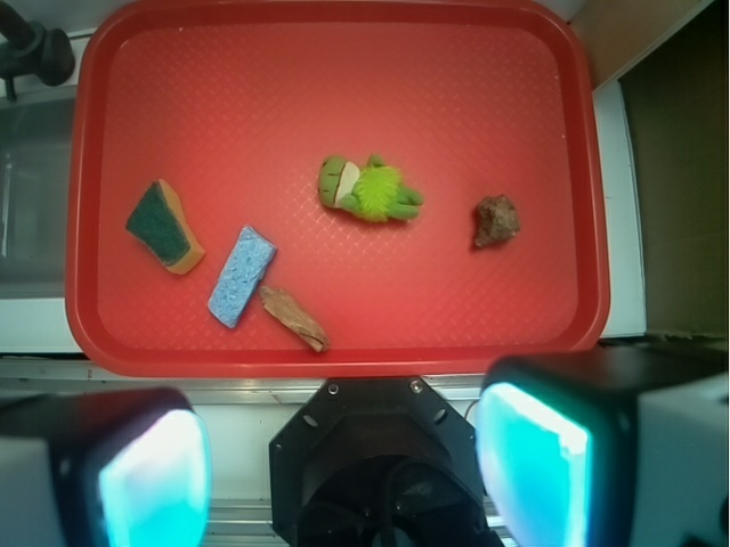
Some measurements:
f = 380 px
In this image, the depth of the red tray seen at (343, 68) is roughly 29 centimeters.
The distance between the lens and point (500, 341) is 28 centimeters.
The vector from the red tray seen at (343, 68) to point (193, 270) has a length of 20 centimeters.
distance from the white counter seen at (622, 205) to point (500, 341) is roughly 16 centimeters
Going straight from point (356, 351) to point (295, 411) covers 6 centimeters.
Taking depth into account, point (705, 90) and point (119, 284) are 44 centimeters apart.
